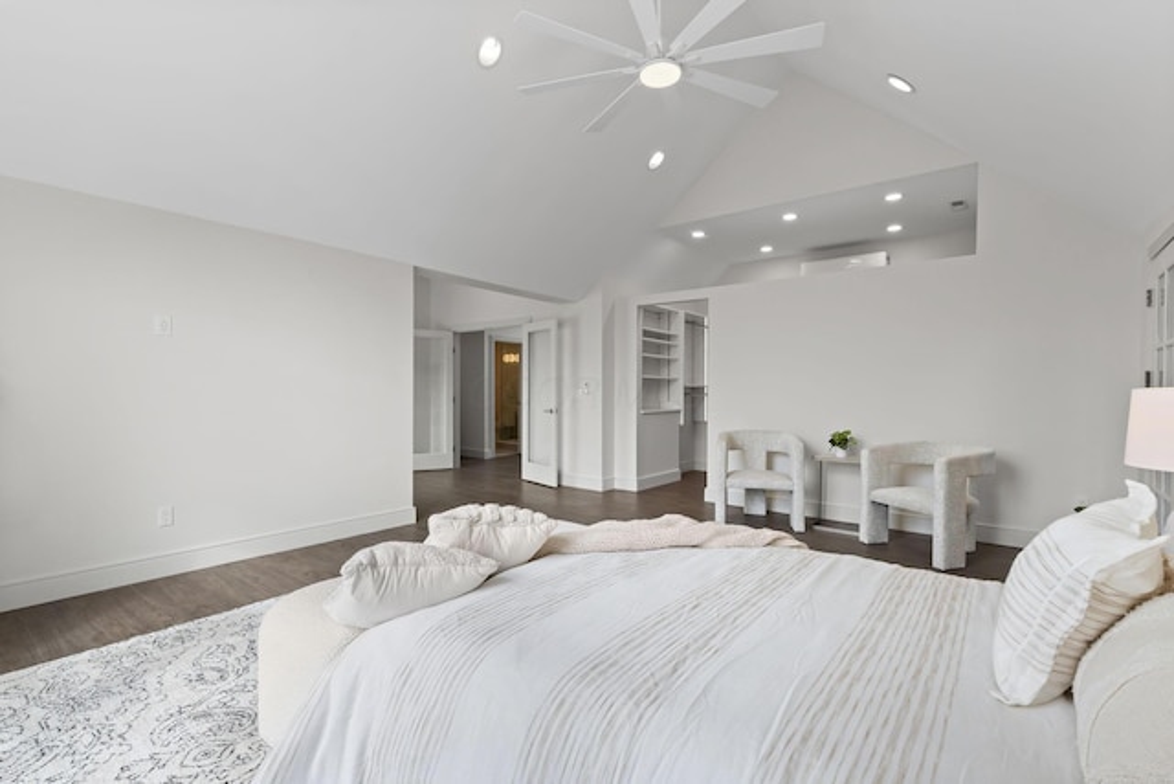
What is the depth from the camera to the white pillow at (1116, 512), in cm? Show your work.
Edge pixels: (1079, 506), (1157, 535)
Real size across the line of sight ≈ 18.7 cm
Size in pixels = √((1157 − 1079)² + (535 − 506)²) = 83 px
Focal length ≈ 560 px
Distance from the camera = focal length × real size ÷ size in pixels = 560 × 18.7 ÷ 83 = 126.2 cm
